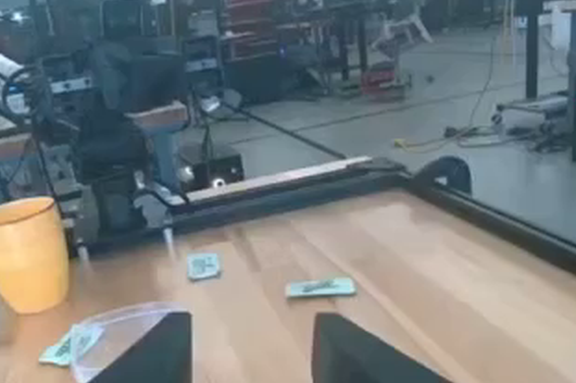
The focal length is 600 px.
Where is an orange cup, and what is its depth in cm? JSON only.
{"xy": [19, 232], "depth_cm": 57.4}
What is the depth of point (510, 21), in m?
4.387
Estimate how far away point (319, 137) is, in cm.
398.3
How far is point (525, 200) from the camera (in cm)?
311.2
